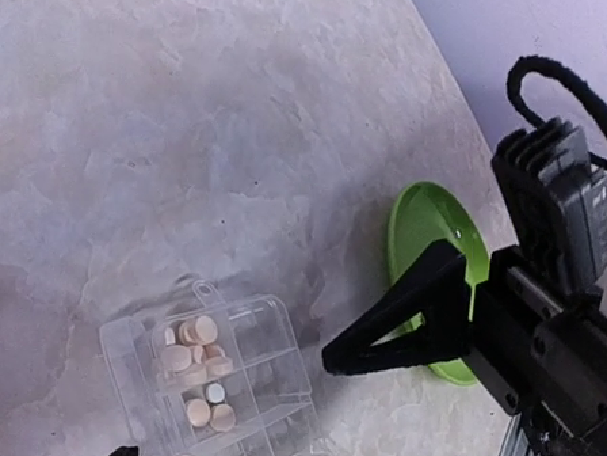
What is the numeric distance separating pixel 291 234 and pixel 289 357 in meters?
0.065

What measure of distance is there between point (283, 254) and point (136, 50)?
0.415ft

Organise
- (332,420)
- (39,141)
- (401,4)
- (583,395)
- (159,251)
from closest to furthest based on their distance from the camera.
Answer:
1. (583,395)
2. (39,141)
3. (159,251)
4. (332,420)
5. (401,4)

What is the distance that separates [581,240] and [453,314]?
0.094 m

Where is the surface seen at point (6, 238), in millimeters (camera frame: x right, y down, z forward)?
(-106, 3, 148)

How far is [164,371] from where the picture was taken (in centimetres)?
17.7

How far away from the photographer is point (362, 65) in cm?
36.8

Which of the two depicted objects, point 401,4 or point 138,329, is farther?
point 401,4

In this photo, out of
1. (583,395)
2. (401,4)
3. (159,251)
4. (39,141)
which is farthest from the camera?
(401,4)

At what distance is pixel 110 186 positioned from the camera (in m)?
0.185

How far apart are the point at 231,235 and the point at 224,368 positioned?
62 mm

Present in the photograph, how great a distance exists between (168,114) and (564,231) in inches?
6.95

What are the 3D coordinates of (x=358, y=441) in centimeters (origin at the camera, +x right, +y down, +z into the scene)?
(2.8, 11.4, 23.8)

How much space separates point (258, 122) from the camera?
26.1cm

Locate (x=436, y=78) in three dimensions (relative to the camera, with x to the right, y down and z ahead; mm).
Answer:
(141, -161, 482)

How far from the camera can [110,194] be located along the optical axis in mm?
184

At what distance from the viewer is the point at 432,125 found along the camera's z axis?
43.0 centimetres

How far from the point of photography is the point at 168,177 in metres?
0.208

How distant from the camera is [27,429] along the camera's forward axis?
13.3 centimetres

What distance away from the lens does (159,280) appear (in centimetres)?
19.0

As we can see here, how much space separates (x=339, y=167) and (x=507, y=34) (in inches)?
15.47

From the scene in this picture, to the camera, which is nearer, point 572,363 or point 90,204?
point 572,363

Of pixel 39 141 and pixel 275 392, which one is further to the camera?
pixel 275 392
